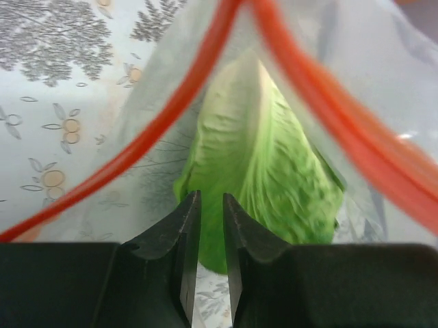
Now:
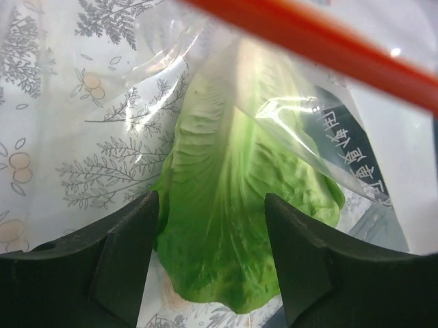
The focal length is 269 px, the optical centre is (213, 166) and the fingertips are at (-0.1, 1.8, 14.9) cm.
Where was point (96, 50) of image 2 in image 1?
[143, 52]
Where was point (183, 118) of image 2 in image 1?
[205, 117]
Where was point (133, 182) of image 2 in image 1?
[151, 163]
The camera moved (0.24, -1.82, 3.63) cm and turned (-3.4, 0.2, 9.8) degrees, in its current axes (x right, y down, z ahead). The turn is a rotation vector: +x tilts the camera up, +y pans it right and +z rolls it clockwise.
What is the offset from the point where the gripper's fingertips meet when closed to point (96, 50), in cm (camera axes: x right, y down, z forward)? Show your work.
Same point in image 1: (143, 52)
Lens distortion: small
Corrected for the turn = (143, 52) rotated by (3.4, -0.2, -9.8) degrees = (120, 47)
Parallax in x = 120 - 96 = 24 px
Pixels from centre = 120 - 213 = -93 px
Depth = (focal length * move right - pixels from centre * move ahead) / parallax = (269 * 0.24 - (-93) * 3.63) / 24 = (64.56 - (-337.59)) / 24 = 402.15 / 24 = 16.8 cm
Right of the camera = (x - centre x) * depth / focal length = (96 - 213) * 16.8 / 269 = -7.3 cm
Down from the camera = (y - centre y) * depth / focal length = (50 - 166) * 16.8 / 269 = -7.2 cm
Offset = (right, down, depth) - fingertips = (-7.3, -7.2, 16.8) - (-0.1, 1.8, 14.9) = (-7.2, -9.0, 1.9) cm
Between the fingers? no
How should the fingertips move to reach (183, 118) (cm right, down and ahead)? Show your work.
Same point in image 1: (205, 117)
Lens distortion: small
Corrected for the turn = (205, 117) rotated by (3.4, -0.2, -9.8) degrees = (194, 103)
Parallax in y = 103 - 118 = -15 px
Pixels from centre = 103 - 166 = -63 px
Depth = (focal length * move down - pixels from centre * move ahead) / parallax = (269 * (-1.82) - (-63) * 3.63) / (-15) = (-489.58 - (-228.69)) / (-15) = -260.89 / (-15) = 17.4 cm
Right of the camera = (x - centre x) * depth / focal length = (183 - 213) * 17.4 / 269 = -1.9 cm
Down from the camera = (y - centre y) * depth / focal length = (118 - 166) * 17.4 / 269 = -3.1 cm
Offset = (right, down, depth) - fingertips = (-1.9, -3.1, 17.4) - (-0.1, 1.8, 14.9) = (-1.8, -4.9, 2.5) cm
Between the fingers? no
